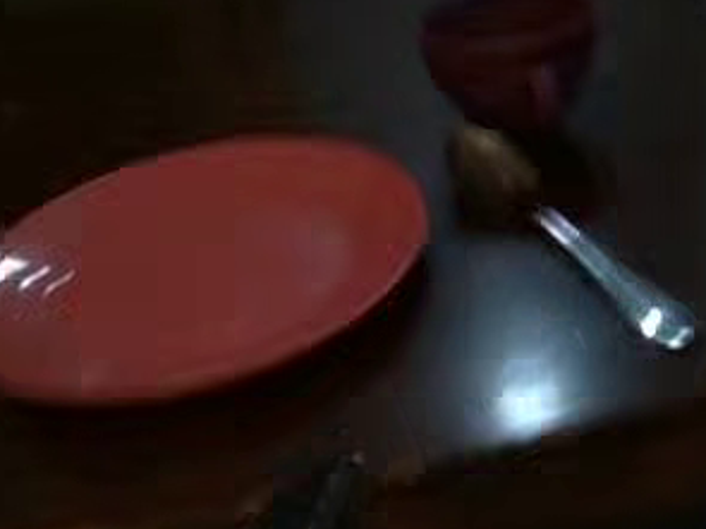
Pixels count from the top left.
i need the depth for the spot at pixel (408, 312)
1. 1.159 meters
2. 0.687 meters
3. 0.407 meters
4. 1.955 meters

3

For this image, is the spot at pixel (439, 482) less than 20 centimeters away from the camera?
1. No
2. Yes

1

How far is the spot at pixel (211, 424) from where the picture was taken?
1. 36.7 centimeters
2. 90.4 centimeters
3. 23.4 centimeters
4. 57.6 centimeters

1

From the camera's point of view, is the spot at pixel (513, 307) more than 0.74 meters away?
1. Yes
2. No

2

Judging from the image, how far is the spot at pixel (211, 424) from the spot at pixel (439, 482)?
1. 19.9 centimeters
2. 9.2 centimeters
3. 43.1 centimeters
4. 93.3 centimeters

2

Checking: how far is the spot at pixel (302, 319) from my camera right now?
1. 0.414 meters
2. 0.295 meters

1

